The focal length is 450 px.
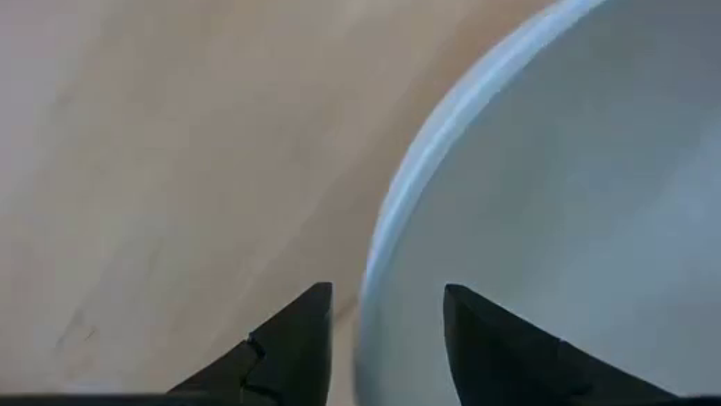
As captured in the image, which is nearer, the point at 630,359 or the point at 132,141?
the point at 132,141

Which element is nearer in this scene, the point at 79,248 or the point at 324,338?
the point at 324,338

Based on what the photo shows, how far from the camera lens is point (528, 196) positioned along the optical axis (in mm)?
159

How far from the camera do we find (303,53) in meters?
0.15

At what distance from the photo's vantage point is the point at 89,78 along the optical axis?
0.14 meters

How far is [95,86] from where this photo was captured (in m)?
0.14

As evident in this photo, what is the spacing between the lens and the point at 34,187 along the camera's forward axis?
150 mm

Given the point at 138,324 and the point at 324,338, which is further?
the point at 138,324

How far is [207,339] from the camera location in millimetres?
173

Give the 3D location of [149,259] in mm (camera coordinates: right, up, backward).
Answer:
(-78, -21, -162)

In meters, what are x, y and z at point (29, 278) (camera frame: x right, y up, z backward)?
(-0.120, -0.028, -0.158)

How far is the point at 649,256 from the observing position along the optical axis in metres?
0.18

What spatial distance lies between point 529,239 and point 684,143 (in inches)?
2.53

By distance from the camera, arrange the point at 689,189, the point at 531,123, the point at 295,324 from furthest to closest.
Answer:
the point at 689,189
the point at 531,123
the point at 295,324

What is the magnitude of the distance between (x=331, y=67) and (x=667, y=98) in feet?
0.38

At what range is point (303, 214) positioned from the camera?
16.5 centimetres

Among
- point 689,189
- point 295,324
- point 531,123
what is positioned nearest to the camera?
point 295,324

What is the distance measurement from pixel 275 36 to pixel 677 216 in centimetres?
16.3

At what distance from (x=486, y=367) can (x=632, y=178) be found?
0.12 metres

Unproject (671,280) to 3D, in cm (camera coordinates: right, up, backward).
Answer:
(12.6, -3.1, -18.3)

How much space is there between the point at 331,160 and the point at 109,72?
3.05 inches

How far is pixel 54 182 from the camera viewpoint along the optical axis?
150 millimetres

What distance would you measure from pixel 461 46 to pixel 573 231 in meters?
0.08
